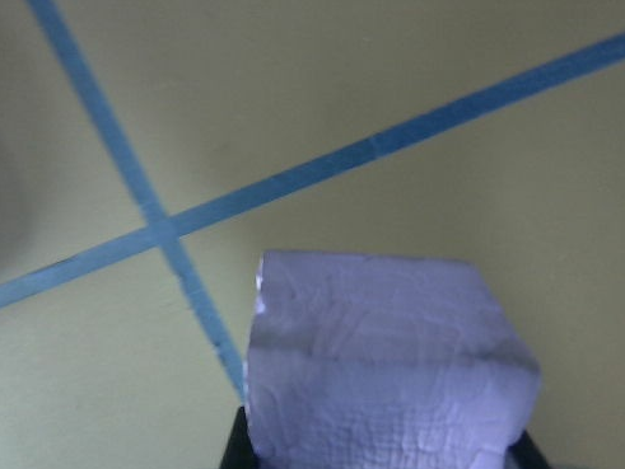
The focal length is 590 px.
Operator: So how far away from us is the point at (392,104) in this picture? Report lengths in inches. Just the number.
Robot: 9.0
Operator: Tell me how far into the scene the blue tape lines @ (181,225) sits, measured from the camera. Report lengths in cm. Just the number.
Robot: 25.0
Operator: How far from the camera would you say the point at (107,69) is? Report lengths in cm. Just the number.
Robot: 22.9
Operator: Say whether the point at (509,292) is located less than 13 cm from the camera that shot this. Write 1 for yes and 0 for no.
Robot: 0
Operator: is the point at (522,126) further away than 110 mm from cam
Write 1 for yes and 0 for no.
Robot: 1
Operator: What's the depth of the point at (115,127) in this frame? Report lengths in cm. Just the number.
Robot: 23.7
